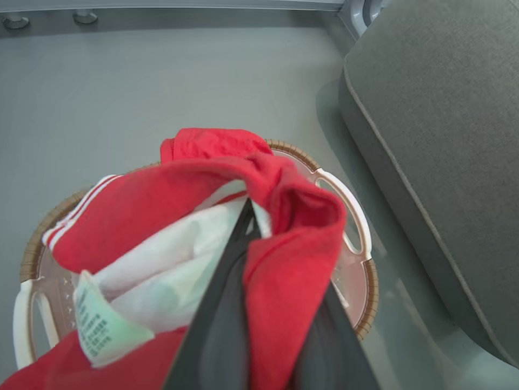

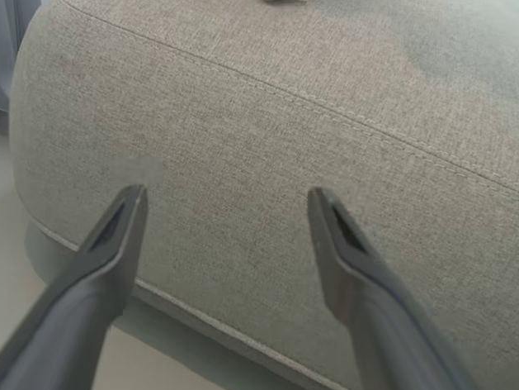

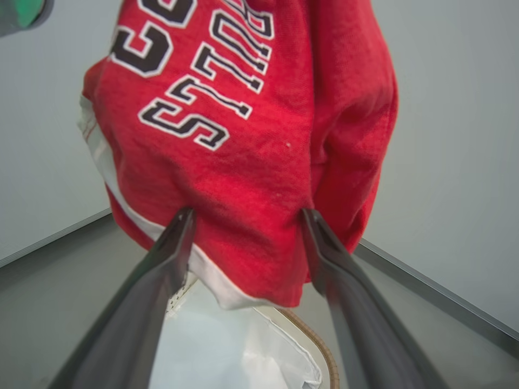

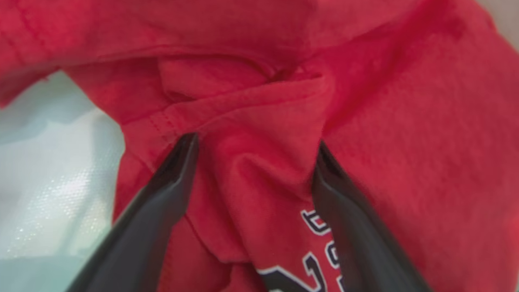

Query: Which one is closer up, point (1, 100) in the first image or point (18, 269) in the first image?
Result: Point (18, 269) in the first image.
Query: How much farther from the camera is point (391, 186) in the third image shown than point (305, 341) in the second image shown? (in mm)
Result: 252 millimetres.
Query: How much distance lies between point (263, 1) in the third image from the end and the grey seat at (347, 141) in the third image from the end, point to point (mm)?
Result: 129 millimetres.
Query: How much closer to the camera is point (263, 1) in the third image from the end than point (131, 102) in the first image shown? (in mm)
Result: 132 millimetres.
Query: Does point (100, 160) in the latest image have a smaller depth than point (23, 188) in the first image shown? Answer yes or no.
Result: Yes.
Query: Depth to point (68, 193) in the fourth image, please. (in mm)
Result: 104 millimetres.
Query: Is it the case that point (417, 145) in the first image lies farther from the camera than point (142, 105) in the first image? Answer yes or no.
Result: No.
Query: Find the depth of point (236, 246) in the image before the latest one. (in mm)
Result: 111 millimetres.
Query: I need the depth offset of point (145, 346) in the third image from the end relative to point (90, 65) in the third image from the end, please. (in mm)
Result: 166 millimetres.
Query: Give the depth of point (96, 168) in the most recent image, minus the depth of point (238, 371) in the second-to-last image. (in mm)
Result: -309 millimetres.
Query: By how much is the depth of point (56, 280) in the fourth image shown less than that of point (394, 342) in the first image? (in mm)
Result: 322 millimetres.
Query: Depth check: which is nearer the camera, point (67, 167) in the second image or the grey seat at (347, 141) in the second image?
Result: The grey seat at (347, 141) in the second image.
